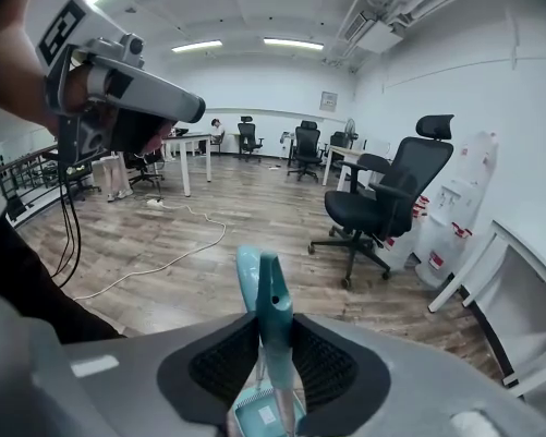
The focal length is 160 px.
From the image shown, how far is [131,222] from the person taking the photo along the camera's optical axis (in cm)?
136.1

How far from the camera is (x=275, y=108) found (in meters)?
4.012

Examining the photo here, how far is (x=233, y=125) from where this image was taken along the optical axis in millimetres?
4341

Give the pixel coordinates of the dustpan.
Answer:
(262, 424)

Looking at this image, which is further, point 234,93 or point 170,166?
point 234,93

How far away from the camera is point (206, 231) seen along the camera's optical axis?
136.7 centimetres

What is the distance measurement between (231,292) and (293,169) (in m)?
3.309

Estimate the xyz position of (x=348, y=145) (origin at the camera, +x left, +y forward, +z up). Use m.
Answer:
(-1.622, 3.279, 1.621)

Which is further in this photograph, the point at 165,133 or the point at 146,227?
the point at 146,227

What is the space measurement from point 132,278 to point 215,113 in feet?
15.790

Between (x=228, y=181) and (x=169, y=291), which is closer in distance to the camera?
(x=169, y=291)

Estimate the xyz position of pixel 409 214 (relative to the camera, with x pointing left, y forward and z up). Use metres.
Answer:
(-0.793, 0.793, 0.042)

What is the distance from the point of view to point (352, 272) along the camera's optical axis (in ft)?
3.517

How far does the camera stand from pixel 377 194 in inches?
46.00

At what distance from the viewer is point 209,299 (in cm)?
80.7

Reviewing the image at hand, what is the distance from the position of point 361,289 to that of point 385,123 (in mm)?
2848

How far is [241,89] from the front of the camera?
3817mm

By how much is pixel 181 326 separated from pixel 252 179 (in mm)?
2494
